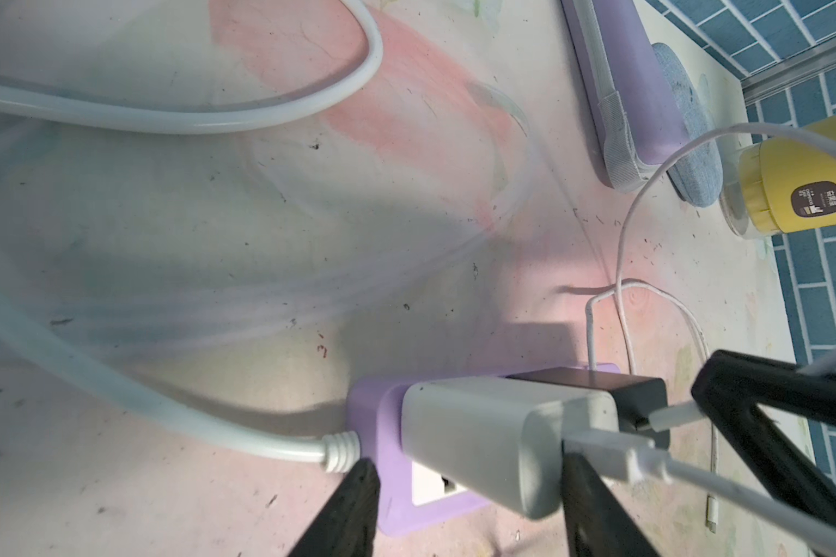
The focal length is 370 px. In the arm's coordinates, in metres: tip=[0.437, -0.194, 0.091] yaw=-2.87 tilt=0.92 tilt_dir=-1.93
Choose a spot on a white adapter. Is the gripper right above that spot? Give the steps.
White adapter: at (483, 429)
Spot straight below the gripper: (429, 445)
Error right in the image ≈ 0.004 m
Error up in the image ≈ 0.006 m
Image right, in the arm's axes = (cos(yaw), sin(yaw)) = (cos(-2.87), sin(-2.87)) = (-0.963, -0.268)
Image up, in the arm's axes = (-sin(yaw), cos(yaw)) = (0.268, -0.963)
Move = error right × image right + error up × image up = 0.004 × (-0.963, -0.268) + 0.006 × (0.268, -0.963) = (-0.002, -0.007) m
Goal = tip + move = (0.437, -0.194) + (-0.002, -0.007) = (0.435, -0.201) m
Length of the move = √((-0.002)² + (-0.007)²) = 0.007 m
Lined up (within 0.02 m)? 0.007 < 0.02, so yes
